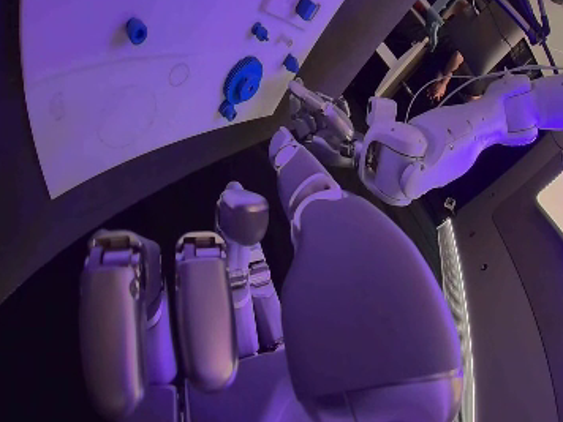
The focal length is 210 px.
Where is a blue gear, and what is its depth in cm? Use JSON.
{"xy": [242, 82], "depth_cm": 24.4}
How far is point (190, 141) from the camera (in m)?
0.277
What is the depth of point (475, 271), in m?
1.327
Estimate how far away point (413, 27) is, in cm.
131.7
